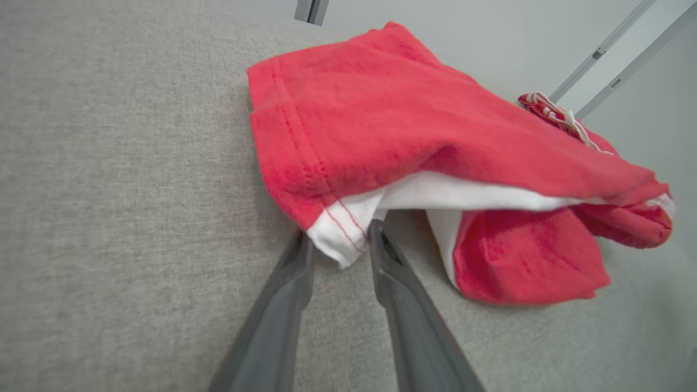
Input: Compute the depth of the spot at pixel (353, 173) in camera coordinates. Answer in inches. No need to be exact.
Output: 3 inches
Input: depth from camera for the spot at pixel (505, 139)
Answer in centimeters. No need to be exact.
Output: 10 centimeters
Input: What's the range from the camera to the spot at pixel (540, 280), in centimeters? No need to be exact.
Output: 12 centimeters
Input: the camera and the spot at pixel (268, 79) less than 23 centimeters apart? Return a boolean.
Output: True
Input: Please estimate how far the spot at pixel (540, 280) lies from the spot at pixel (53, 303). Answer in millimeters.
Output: 180 millimeters
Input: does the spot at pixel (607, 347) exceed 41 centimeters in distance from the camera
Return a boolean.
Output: False
